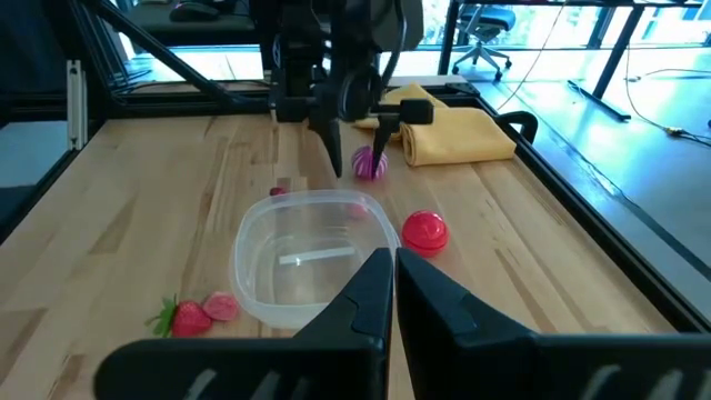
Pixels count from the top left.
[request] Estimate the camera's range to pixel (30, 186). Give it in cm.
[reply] Pixel (30, 186) sits about 50.7 centimeters away.
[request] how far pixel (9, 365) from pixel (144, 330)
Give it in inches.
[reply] About 4.2 inches.
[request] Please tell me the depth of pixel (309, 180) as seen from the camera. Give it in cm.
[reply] Its depth is about 54.8 centimeters.
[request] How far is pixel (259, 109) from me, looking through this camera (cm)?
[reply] Its depth is about 71.3 centimeters.
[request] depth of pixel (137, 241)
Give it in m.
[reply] About 0.433 meters.
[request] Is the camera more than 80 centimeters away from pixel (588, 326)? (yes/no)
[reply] No
